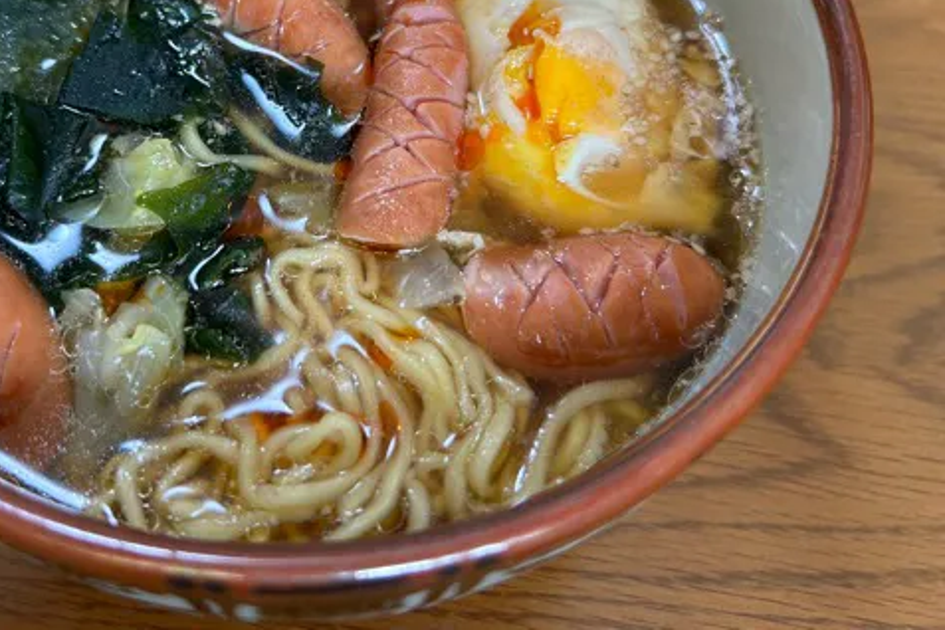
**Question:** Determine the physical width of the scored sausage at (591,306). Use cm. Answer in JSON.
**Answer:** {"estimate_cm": 2.7}

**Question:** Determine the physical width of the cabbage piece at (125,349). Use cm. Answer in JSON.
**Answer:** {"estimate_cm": 2.4}

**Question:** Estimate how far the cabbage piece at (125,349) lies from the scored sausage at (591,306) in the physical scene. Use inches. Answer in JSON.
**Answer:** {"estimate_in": 3.5}

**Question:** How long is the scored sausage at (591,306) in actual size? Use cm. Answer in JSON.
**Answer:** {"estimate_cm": 5.0}

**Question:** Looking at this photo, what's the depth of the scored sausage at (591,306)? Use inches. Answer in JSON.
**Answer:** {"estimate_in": 12.4}

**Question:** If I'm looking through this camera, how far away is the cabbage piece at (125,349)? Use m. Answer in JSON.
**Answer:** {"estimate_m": 0.316}

